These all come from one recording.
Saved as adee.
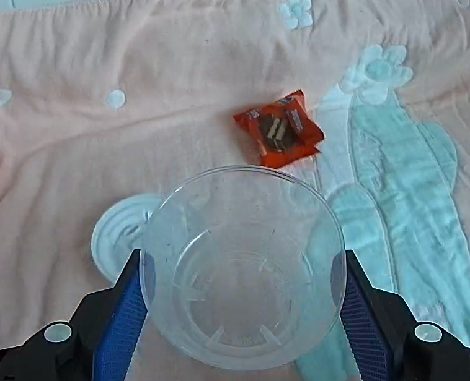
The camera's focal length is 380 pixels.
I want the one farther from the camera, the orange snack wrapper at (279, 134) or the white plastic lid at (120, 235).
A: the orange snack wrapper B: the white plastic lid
A
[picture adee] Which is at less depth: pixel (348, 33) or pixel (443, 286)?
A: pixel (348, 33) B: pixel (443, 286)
B
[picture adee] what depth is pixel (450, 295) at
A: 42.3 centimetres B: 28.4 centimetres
B
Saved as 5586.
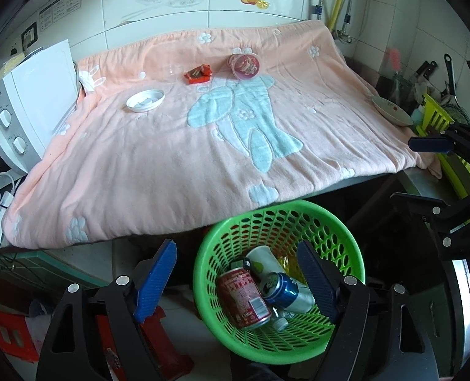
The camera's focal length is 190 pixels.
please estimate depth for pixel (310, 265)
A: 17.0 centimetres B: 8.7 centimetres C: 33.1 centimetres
B
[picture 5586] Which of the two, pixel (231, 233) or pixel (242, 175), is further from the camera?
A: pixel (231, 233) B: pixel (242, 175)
A
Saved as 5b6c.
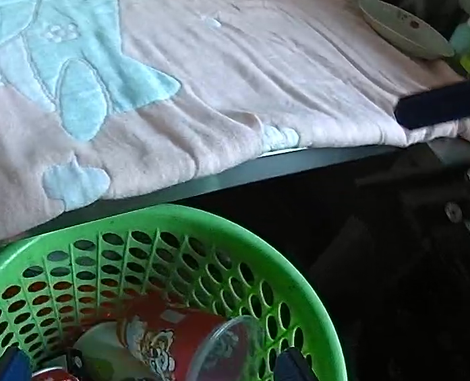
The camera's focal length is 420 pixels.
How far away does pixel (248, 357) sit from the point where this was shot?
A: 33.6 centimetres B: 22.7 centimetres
A
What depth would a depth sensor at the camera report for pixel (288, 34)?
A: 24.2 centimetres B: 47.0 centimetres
B
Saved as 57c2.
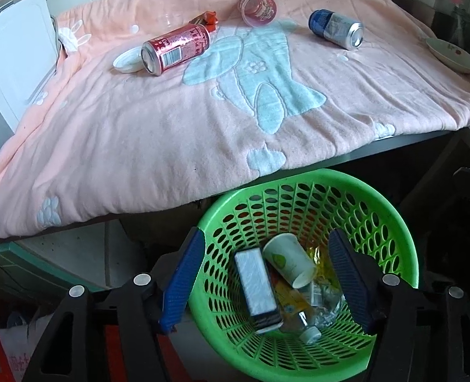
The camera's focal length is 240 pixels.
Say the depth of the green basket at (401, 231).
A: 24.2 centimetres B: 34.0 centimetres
A
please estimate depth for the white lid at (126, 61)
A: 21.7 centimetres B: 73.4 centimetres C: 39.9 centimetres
C
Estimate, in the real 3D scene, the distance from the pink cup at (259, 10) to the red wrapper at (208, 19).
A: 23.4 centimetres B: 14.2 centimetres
B
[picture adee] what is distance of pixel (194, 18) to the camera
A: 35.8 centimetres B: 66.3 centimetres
A
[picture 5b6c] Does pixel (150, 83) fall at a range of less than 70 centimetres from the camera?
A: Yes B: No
A
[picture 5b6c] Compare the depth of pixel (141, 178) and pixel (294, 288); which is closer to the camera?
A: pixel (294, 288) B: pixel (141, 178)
B
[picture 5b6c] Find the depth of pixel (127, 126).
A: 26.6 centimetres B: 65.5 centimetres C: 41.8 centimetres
A
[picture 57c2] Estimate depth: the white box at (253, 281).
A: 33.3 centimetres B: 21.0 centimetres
A
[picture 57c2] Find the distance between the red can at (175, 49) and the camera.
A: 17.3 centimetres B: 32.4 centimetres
B
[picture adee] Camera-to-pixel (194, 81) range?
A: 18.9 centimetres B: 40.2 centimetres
B
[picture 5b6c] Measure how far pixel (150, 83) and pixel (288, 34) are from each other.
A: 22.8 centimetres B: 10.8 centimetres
A
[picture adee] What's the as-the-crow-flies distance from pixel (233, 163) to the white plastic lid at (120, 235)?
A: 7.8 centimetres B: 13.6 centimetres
B
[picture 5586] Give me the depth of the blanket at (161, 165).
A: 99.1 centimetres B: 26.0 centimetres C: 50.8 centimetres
B
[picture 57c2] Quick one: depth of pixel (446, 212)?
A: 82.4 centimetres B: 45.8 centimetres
B
